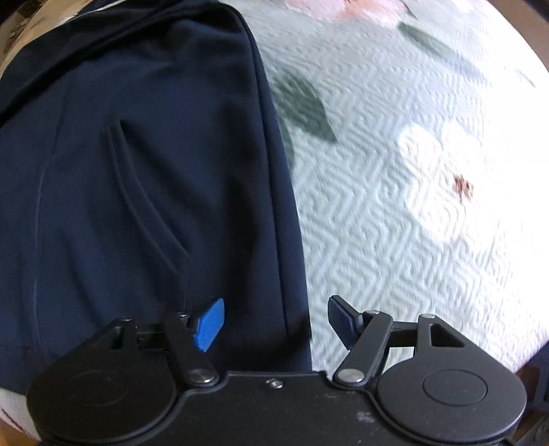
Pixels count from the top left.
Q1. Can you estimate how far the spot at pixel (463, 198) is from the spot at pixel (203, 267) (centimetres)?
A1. 24.0 cm

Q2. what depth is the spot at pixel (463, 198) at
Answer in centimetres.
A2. 19.7 cm

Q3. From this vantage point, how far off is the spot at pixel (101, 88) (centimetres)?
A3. 19.9 cm

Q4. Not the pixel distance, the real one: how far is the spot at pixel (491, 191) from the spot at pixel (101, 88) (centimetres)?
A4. 44.4 cm

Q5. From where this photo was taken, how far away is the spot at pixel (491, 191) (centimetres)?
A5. 19.9 cm

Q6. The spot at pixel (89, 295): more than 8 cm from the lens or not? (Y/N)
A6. Y

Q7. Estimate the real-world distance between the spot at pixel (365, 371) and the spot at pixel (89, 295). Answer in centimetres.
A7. 20.3 cm

